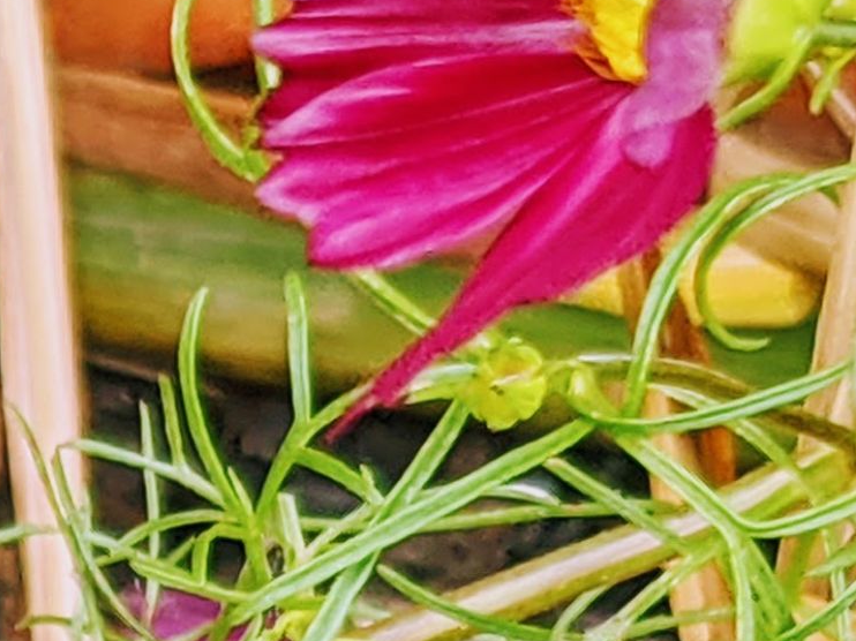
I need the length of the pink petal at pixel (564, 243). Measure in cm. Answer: Around 3.7 centimeters.
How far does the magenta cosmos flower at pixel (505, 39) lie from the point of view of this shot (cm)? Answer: Around 21.5 centimeters.
